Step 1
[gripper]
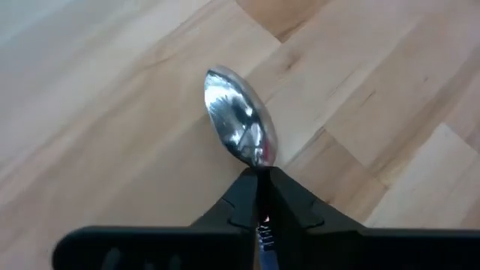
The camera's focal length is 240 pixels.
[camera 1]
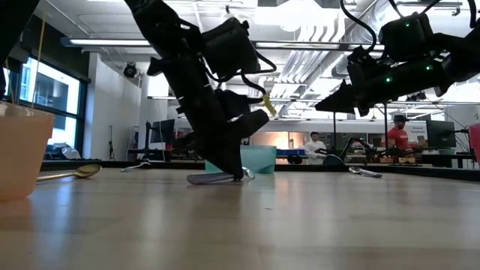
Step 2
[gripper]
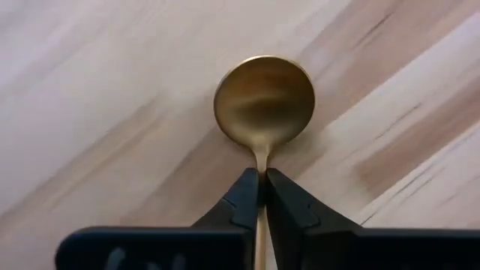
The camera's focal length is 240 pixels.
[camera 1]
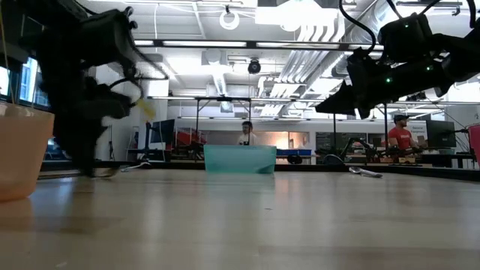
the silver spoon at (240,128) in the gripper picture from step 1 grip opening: 0.9 inches.
